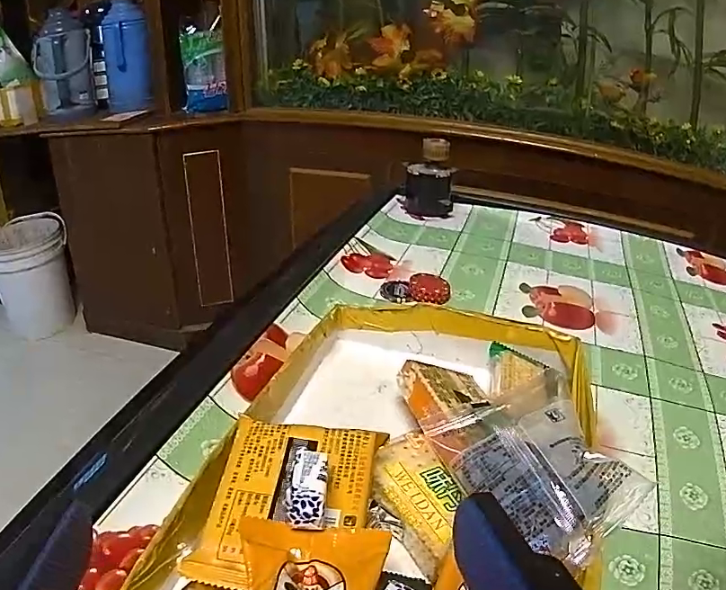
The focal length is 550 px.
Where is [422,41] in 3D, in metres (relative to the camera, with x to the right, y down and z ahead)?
(0.167, -0.630, 1.283)

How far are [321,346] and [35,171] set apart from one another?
1.89 metres

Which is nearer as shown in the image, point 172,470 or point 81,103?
point 172,470

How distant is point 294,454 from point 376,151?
48.10 inches

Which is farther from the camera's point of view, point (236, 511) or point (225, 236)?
point (225, 236)

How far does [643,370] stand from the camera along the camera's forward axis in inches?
16.36

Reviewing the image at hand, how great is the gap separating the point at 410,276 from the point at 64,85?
1403 millimetres

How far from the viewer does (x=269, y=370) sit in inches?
14.96

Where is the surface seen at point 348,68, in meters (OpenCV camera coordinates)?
(-0.022, -0.593, 1.373)

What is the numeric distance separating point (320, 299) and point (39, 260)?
155.2 centimetres

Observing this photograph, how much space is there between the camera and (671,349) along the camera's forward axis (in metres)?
0.45

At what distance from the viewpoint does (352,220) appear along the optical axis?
0.64 metres

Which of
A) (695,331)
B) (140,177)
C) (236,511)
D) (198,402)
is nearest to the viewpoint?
(236,511)

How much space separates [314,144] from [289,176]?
0.12m

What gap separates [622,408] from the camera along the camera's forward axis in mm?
373

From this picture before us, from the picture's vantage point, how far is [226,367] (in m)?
0.37

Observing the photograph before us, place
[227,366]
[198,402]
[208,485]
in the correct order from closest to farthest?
[208,485] → [198,402] → [227,366]

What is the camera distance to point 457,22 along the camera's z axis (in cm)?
122.5

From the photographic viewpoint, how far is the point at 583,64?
123.3 cm

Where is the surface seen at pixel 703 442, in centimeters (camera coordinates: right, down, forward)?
(25.3, 9.7, 33.9)

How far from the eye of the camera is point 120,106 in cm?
149.2

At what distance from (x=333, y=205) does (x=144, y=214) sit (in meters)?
0.54

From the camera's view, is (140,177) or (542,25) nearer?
(542,25)
